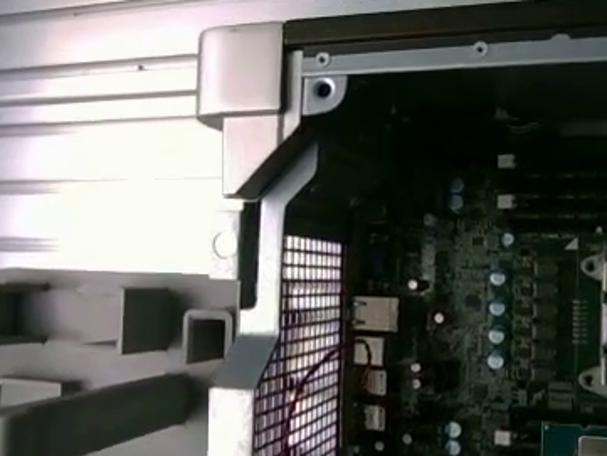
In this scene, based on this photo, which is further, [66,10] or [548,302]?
[66,10]

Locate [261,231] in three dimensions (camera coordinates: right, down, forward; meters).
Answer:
(-0.013, 0.001, 0.220)

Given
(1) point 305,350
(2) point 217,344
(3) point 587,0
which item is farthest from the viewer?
(2) point 217,344

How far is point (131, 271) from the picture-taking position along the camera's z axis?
0.412m

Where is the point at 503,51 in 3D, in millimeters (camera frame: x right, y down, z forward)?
(54, -48, 178)

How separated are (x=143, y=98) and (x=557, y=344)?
28.0 cm

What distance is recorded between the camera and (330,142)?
0.223 meters

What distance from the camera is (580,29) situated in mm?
169

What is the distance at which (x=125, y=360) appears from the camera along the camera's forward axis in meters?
0.402

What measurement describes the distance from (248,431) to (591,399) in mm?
169

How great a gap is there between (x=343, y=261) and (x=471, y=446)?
0.107 meters

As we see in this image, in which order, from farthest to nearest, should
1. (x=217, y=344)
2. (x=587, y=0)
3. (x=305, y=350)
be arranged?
(x=217, y=344) → (x=305, y=350) → (x=587, y=0)

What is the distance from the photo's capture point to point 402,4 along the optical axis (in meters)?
0.357

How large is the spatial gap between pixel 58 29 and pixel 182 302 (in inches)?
7.87

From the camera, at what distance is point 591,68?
177 mm

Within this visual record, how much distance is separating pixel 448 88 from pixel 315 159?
5.0 centimetres

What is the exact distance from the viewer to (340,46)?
198 millimetres

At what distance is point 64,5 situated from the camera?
1.484ft

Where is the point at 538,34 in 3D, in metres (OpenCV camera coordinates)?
(0.063, -0.052, 0.174)

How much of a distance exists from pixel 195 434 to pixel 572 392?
208mm

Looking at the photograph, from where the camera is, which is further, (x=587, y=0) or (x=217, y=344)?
(x=217, y=344)

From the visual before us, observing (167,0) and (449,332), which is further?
(167,0)

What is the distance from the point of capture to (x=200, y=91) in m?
0.219
